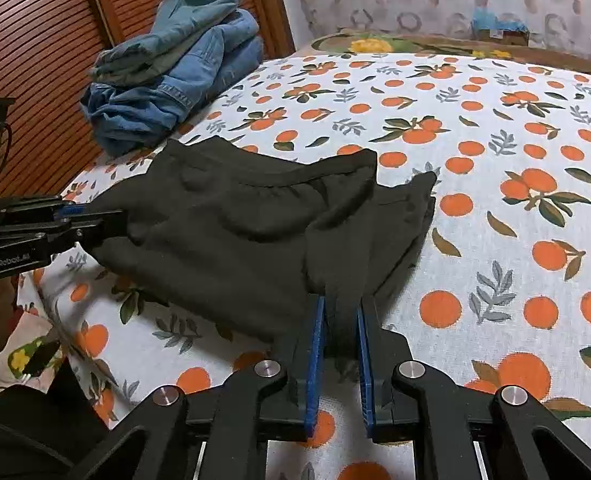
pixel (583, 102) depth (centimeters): 22.1
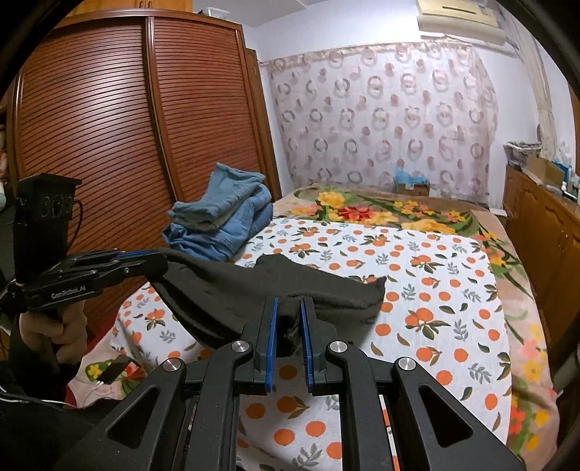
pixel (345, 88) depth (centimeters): 164.2
